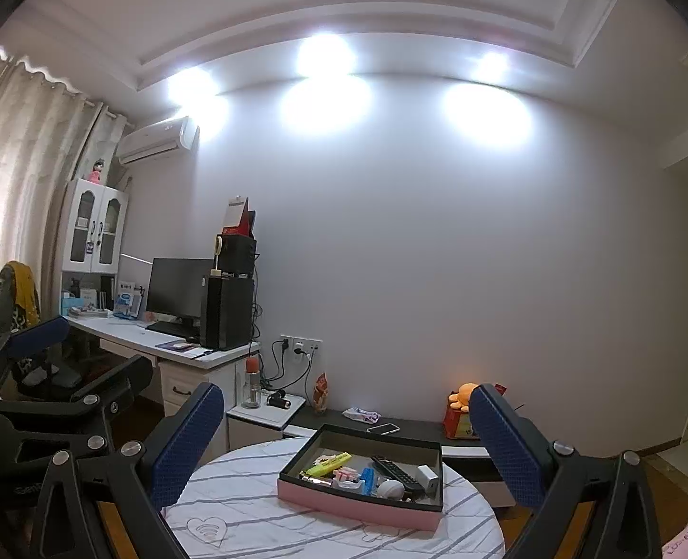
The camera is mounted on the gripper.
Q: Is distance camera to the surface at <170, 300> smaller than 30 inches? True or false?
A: False.
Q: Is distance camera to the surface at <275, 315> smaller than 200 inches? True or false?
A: True.
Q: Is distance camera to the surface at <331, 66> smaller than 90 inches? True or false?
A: True.
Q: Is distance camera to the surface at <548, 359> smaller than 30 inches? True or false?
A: False.
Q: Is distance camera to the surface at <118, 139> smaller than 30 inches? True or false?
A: False.
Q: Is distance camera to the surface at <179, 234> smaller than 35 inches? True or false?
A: False.
